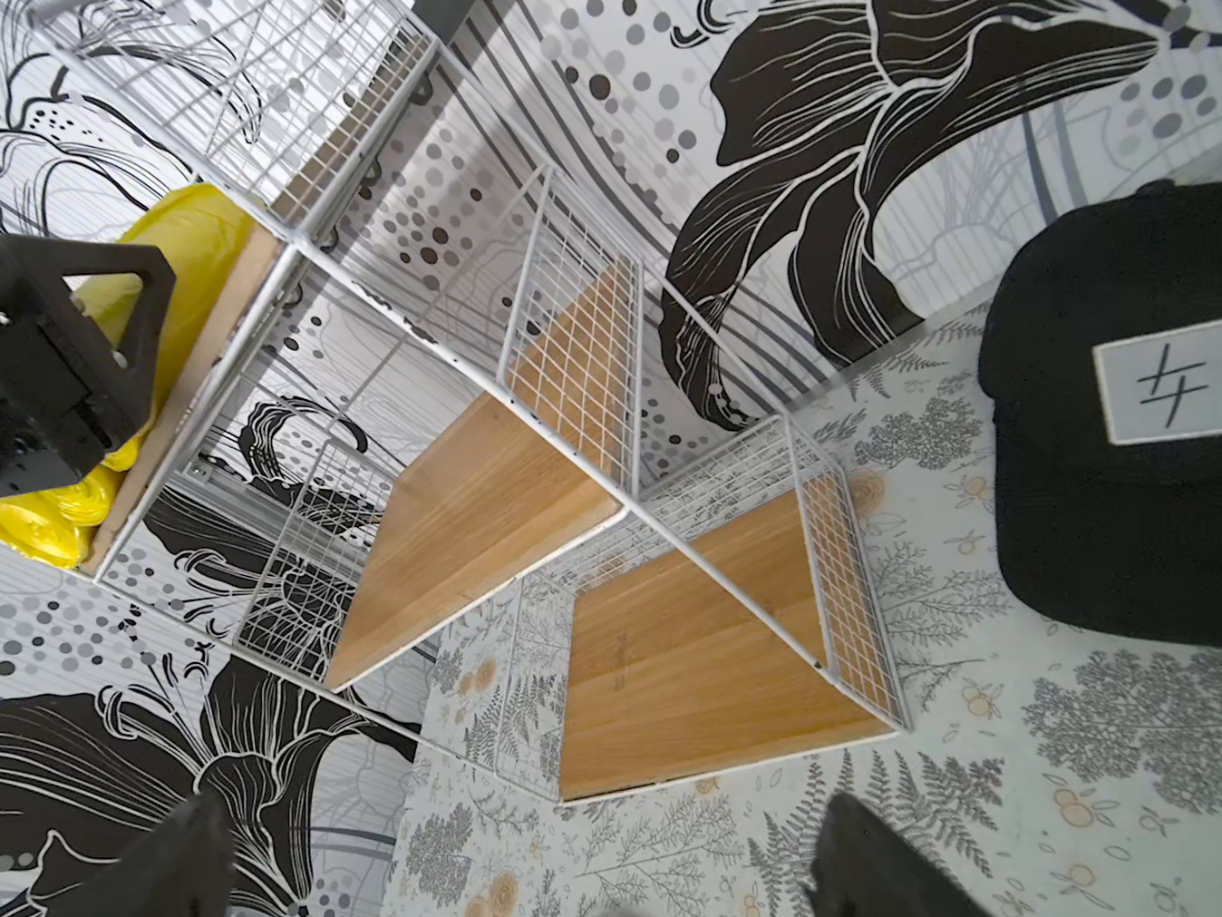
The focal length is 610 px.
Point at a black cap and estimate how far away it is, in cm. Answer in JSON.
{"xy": [1186, 463], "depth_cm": 28.8}
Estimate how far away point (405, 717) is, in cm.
85.3
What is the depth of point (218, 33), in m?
0.442
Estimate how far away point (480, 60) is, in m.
0.436
